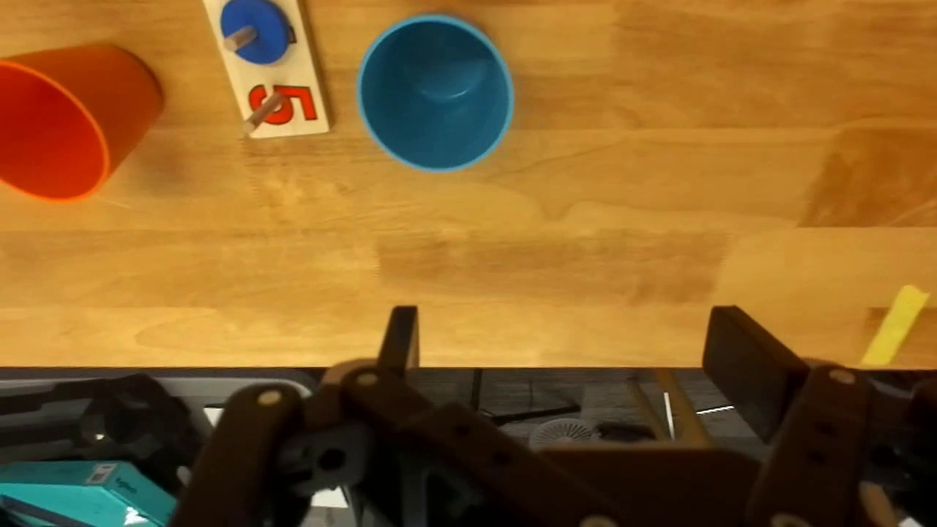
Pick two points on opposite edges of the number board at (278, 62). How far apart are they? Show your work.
True size ~ 5.6 cm
Opposite edges: (227, 74), (313, 55)
Apparent size = sqrt((313 - 227)**2 + (74 - 55)**2) = 88 px
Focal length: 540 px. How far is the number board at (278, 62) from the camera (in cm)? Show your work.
Distance from the camera = focal length * true size / apparent size = 540 * 5.6 / 88 = 34.4 cm
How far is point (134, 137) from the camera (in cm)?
32.1
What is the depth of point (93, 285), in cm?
44.2
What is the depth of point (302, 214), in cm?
40.1
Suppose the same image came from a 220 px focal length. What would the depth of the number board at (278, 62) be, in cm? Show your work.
Distance from the camera = focal length * true size / apparent size = 220 * 5.6 / 88 = 14.0 cm
